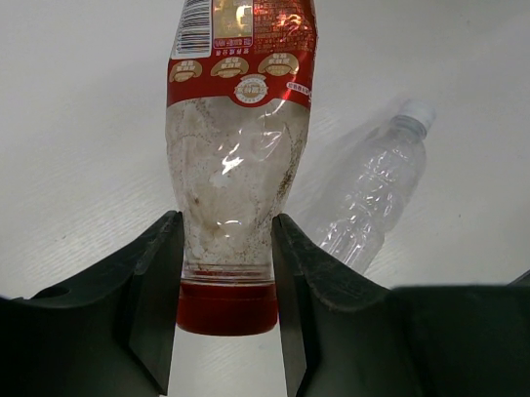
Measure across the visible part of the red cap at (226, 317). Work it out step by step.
Real size ≈ 1.7 cm
Endpoints: (226, 336), (227, 286)
Size in the image = √((227 - 226)² + (336 - 286)²) = 50 px
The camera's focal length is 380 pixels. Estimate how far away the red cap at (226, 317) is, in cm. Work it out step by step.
Distance = focal length · real size / size in the image = 380 · 1.7 / 50 = 12.9 cm
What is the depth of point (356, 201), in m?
0.336
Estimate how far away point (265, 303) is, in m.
0.134
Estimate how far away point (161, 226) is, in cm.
12.4
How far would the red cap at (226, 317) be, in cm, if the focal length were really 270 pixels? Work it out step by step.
Distance = focal length · real size / size in the image = 270 · 1.7 / 50 = 9.2 cm
